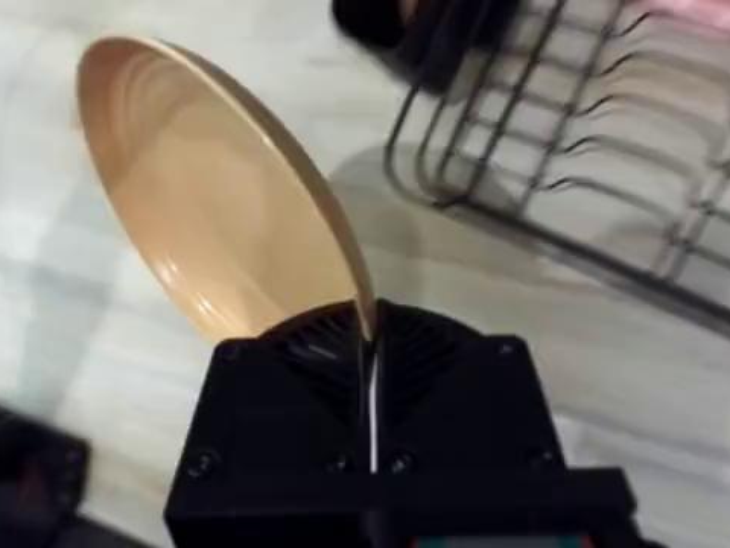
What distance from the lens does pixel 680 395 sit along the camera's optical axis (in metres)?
0.384

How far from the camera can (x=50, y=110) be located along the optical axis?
0.551 meters

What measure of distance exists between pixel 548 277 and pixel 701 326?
0.343 ft

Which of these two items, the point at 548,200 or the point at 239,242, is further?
the point at 548,200

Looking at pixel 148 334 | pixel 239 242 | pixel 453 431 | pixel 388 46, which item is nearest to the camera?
pixel 453 431

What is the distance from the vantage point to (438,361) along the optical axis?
0.157 m

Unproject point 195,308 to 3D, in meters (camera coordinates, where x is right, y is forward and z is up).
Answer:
(-0.083, 0.272, -0.017)

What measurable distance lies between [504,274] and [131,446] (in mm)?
382

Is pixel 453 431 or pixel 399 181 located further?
pixel 399 181

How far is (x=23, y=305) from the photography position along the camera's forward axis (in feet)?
1.866

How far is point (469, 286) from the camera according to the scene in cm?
42.7

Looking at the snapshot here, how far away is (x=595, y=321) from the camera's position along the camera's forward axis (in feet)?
1.311

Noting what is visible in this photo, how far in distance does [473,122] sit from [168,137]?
0.255 metres

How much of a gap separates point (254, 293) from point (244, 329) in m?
0.022

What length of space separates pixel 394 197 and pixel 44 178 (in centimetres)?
36.4

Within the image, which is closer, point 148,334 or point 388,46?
point 388,46

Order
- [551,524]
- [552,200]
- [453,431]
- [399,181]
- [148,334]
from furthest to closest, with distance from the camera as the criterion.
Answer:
[148,334], [399,181], [552,200], [453,431], [551,524]

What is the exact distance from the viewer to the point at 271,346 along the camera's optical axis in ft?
0.542

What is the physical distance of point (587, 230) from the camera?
1.304ft

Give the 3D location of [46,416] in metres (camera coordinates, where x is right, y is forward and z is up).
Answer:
(-0.322, 0.563, -0.144)

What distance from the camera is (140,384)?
0.525m

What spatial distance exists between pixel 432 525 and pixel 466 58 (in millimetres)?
384

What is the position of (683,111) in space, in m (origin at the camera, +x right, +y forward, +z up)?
(0.215, 0.375, 0.110)
